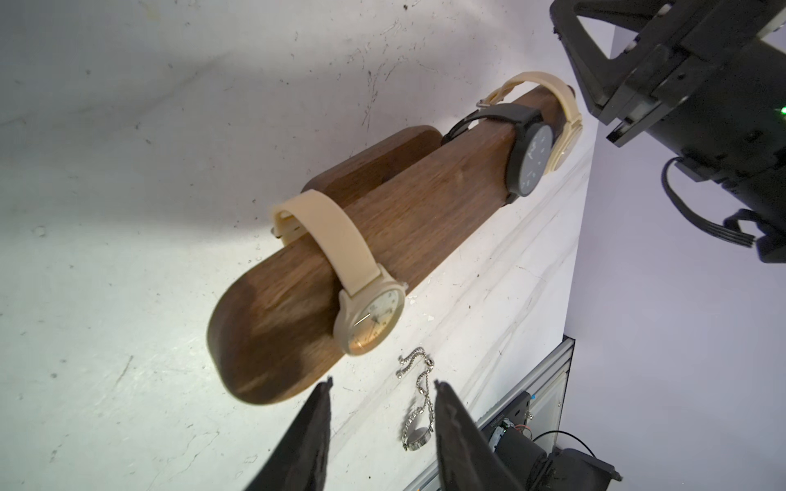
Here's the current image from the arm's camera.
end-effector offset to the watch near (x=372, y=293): left by 0 inches; up by 1 inch; forward by 1 inch
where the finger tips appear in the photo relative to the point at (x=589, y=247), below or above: below
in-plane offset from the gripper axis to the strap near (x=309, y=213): left by 1 inch; up by 2 inches
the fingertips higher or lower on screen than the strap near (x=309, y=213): lower
